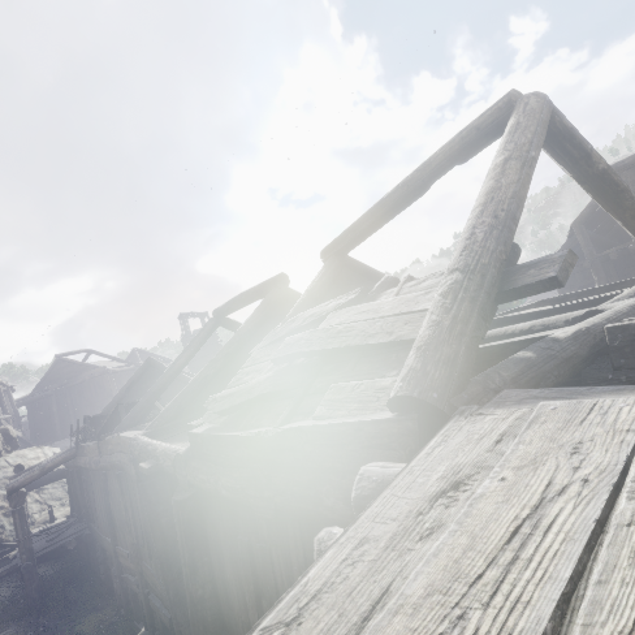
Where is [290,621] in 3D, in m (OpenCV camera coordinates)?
(-0.10, 1.08, 1.49)

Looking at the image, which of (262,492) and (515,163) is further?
(515,163)

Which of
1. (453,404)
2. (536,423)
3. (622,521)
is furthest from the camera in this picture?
(453,404)

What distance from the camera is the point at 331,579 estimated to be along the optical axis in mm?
1610

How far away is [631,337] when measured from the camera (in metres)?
3.89

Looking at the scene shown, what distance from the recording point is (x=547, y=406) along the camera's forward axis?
209 cm

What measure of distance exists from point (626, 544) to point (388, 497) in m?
1.00

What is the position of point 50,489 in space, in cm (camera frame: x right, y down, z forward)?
(-1540, 991, 2312)

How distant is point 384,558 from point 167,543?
25.4ft

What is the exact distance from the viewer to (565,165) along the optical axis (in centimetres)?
643

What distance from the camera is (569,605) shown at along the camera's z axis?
3.68ft

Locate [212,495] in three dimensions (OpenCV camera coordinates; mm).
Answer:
(-1390, 2332, 5416)

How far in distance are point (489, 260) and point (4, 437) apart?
29530 millimetres

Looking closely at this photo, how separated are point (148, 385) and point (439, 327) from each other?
2180 cm

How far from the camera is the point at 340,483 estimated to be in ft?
10.9

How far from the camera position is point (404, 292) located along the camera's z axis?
5.04m

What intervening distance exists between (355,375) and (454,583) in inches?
110

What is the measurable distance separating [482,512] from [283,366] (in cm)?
422

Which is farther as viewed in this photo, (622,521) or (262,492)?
(262,492)

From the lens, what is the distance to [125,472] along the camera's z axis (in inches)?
378

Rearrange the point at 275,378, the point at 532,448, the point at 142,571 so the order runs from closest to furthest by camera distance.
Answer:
the point at 532,448
the point at 275,378
the point at 142,571

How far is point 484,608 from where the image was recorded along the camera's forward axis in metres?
1.18

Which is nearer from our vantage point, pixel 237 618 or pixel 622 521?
pixel 622 521
